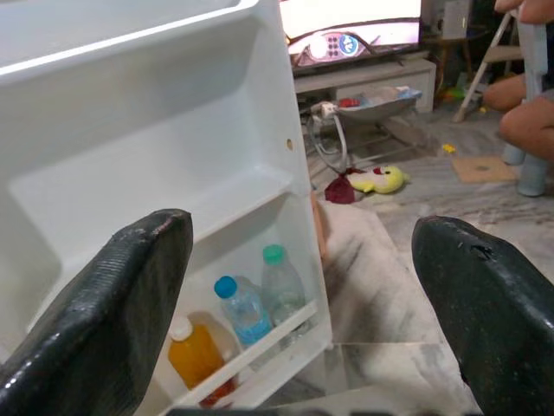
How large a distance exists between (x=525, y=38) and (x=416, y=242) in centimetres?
141.2

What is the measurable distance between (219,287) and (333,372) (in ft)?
1.762

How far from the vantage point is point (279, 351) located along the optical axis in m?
0.584

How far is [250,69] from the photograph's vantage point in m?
0.408

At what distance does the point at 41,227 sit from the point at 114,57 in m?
0.185

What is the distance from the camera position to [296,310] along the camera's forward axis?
22.94 inches

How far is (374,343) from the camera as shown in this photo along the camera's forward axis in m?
0.933

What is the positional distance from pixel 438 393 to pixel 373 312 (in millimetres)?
257

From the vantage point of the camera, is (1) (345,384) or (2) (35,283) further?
(1) (345,384)

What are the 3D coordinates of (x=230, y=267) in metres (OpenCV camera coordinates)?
(-0.076, 0.090, 0.539)

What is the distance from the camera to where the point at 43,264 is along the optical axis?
35.4cm

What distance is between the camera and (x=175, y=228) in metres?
0.086

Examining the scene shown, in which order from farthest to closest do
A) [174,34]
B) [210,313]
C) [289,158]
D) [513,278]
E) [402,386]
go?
[402,386] > [210,313] > [289,158] > [174,34] > [513,278]

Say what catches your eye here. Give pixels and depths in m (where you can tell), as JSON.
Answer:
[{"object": "blue-capped water bottle", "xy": [241, 308]}, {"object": "orange juice bottle", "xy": [198, 358], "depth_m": 0.500}, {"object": "green-capped water bottle", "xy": [282, 281]}]

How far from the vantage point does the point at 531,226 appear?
47.04 inches

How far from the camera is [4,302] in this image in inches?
12.96

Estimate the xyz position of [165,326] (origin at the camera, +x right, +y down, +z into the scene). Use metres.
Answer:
(-0.027, 0.027, 0.082)

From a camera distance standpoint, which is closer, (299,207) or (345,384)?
(299,207)
